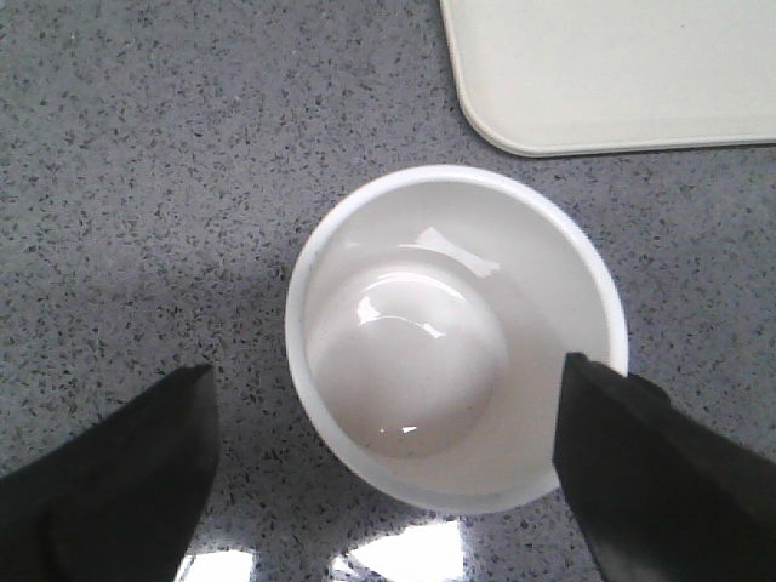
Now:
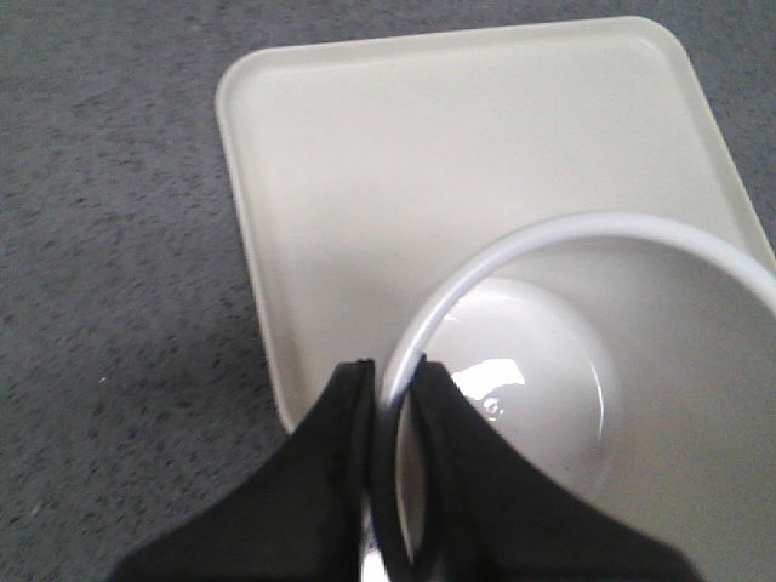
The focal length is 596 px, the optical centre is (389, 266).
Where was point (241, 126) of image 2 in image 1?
out of view
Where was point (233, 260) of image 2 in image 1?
out of view
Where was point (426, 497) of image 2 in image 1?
on the gripper
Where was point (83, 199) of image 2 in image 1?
out of view
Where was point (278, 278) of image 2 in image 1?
out of view
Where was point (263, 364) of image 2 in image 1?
[444, 68]
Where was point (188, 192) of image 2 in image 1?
out of view
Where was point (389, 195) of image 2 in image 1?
out of view
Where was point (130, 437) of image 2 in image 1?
[317, 105]
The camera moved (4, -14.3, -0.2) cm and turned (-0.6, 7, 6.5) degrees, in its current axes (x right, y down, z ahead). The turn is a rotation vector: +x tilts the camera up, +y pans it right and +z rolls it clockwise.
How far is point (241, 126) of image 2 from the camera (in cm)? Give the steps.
In image 1: out of view, so can't triangulate
Estimated depth ≈ 31.4 cm
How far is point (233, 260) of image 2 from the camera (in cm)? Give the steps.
In image 1: out of view, so can't triangulate
Estimated depth ≈ 29.6 cm
